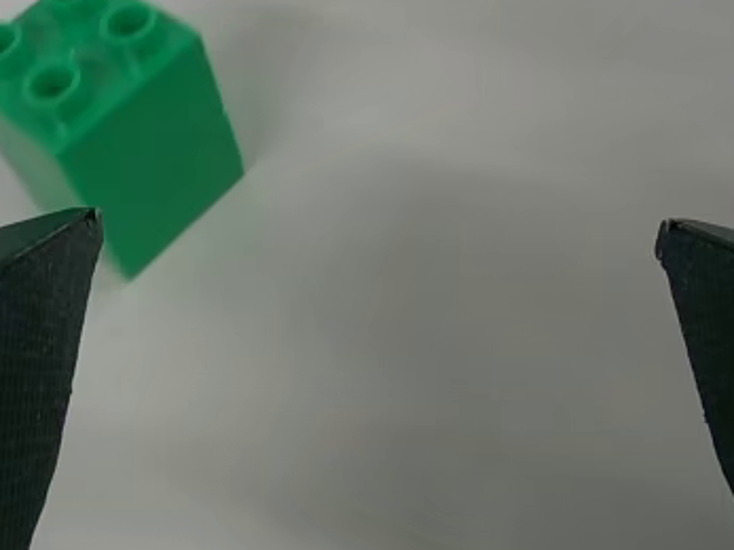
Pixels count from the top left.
> For the log: distance between the surface at [66, 320] and the surface at [269, 202]? In metres, please.
0.078
> Pick the farther one: the surface at [81, 168] or the surface at [347, 17].
surface at [347, 17]
> Which one's further back, the surface at [246, 191] or the surface at [66, 320]?
surface at [246, 191]
> I want to know how far the surface at [174, 263] is from the camera. In metres, please.
0.158
> Depth estimate for the surface at [331, 163], please. In metres, please.
0.166
> Quick sanity check: the surface at [269, 202] more than 0.07 m out from the camera? (yes/no)
yes
